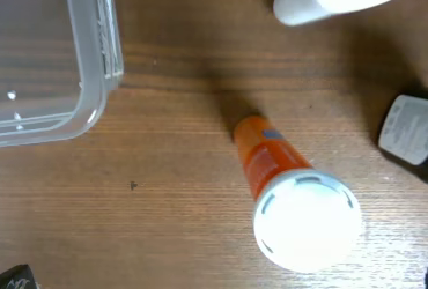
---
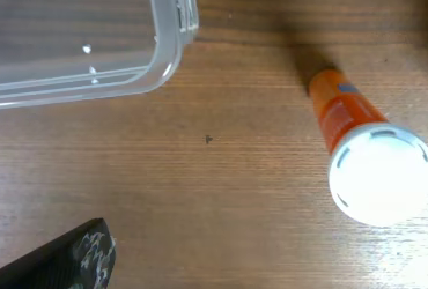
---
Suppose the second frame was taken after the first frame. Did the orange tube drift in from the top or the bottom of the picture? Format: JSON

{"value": "the bottom"}

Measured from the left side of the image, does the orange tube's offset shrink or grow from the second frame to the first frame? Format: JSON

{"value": "shrink"}

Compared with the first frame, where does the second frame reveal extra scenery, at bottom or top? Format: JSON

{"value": "bottom"}

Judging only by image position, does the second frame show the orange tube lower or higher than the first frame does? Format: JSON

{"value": "higher"}

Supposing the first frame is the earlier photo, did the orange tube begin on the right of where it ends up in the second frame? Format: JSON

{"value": "no"}

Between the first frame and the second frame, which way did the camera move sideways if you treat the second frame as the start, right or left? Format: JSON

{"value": "right"}

